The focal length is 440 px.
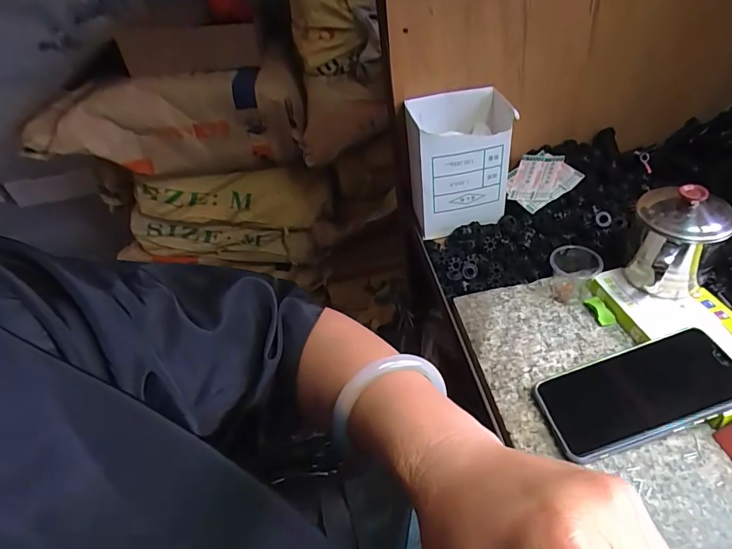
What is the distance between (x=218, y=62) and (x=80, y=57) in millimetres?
517

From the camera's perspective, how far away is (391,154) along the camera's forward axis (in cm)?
106.7

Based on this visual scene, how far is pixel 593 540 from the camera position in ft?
0.371

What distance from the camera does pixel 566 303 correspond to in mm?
453

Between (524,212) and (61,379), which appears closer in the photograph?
(61,379)

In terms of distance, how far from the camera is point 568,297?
0.456 meters

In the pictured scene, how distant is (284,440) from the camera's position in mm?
314

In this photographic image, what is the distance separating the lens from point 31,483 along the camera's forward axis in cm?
18.2

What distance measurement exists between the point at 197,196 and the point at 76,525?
96.3 centimetres

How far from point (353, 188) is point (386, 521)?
31.99 inches

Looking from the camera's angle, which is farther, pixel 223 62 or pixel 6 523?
pixel 223 62

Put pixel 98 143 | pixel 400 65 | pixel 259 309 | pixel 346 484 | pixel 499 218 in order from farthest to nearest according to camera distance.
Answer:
pixel 98 143, pixel 499 218, pixel 400 65, pixel 346 484, pixel 259 309

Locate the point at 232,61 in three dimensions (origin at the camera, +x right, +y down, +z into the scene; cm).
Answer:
(-28.4, -46.1, 98.9)

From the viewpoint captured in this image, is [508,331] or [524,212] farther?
[524,212]

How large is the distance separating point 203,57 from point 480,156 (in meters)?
0.781

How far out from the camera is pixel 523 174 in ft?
1.977

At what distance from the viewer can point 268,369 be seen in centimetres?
28.0

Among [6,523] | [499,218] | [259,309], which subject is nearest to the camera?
[6,523]

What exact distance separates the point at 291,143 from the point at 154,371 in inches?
32.18

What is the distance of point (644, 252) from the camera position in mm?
429

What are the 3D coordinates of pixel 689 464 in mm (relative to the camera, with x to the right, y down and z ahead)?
(249, 146, 317)

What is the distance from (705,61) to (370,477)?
2.331ft

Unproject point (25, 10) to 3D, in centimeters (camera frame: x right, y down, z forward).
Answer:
(-85.7, -67.1, 121.9)
